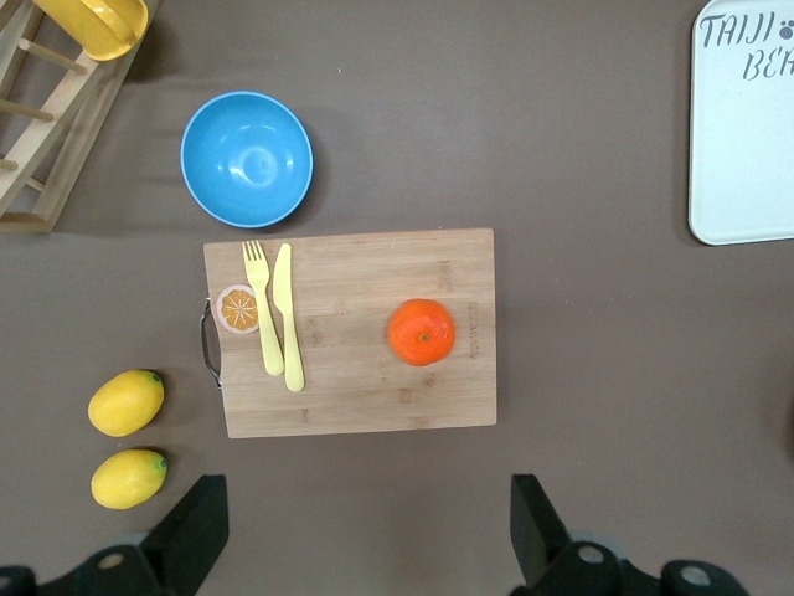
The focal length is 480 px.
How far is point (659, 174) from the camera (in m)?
0.548
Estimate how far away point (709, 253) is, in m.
0.564
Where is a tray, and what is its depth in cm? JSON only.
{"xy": [742, 37], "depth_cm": 52.2}
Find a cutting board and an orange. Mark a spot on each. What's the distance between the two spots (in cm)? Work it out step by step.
Cutting board: at (351, 279), depth: about 55.2 cm
Orange: at (419, 325), depth: about 50.5 cm
Gap across the image: about 9.1 cm
Depth gap = 55.2 - 50.5 = 4.7 cm
Straight-line distance = sqrt(gap across the image^2 + depth gap^2) = sqrt(9.1^2 + 4.7^2) = 10.2 cm
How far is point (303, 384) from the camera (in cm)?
57.1
